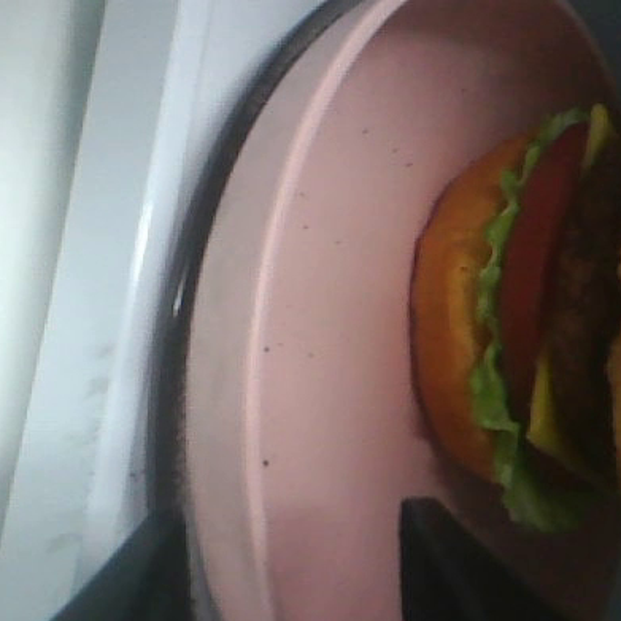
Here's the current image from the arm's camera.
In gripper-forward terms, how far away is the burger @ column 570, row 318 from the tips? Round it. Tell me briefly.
Still 7 centimeters.

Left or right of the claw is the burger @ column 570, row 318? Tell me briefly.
Right, that's it.

